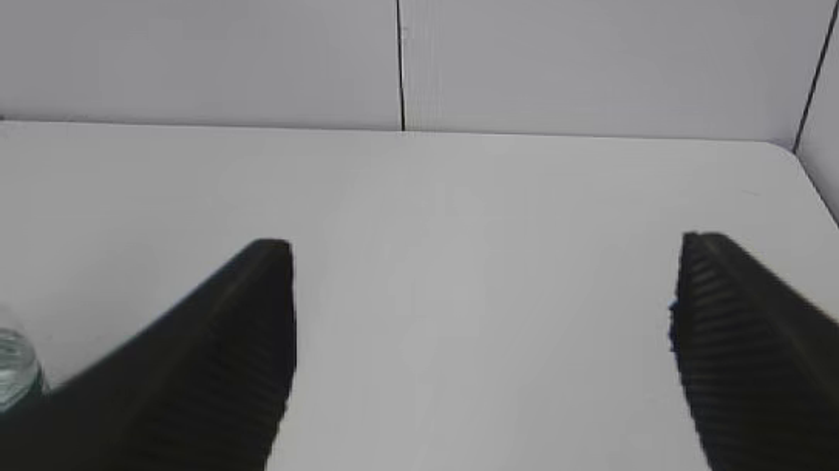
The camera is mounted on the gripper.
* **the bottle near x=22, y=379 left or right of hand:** left
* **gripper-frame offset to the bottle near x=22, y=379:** 23.5 cm left; 20.1 cm down; 20.8 cm forward
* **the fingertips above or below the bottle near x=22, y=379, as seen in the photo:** above
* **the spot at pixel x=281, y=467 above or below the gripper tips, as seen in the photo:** below
